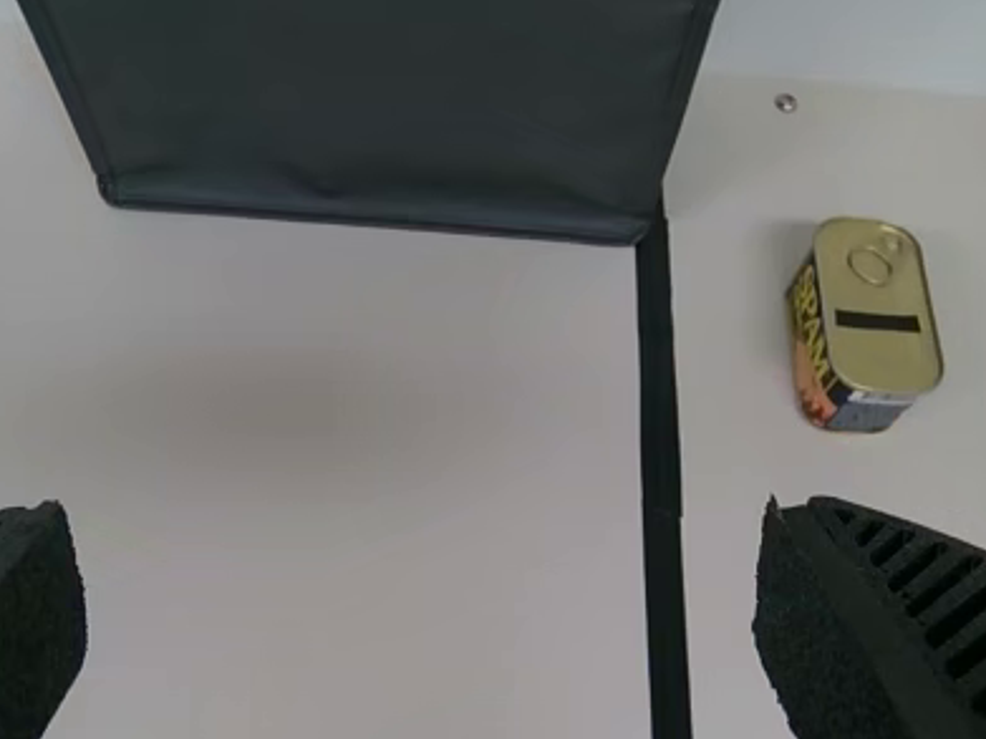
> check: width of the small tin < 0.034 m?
no
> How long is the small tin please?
roughly 0.107 m
